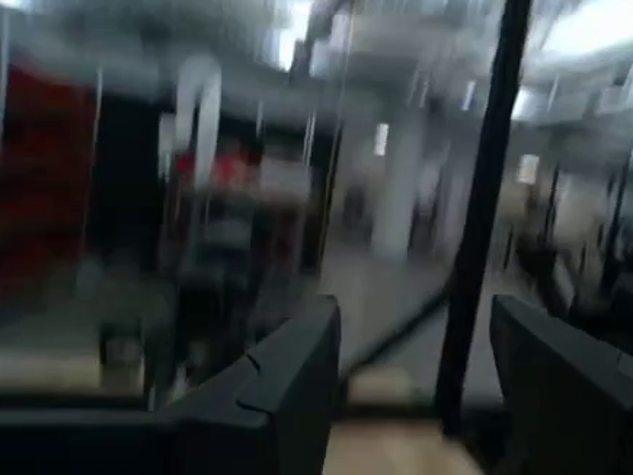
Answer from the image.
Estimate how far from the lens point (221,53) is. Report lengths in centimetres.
374 cm from the camera.
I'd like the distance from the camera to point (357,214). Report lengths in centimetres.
About 412 cm from the camera.
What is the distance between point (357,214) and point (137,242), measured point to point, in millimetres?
It comes to 1748 mm.
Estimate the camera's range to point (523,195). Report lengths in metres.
Looks like 4.25 m.
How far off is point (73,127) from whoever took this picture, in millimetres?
Maybe 3397 mm.
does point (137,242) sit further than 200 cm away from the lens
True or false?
true
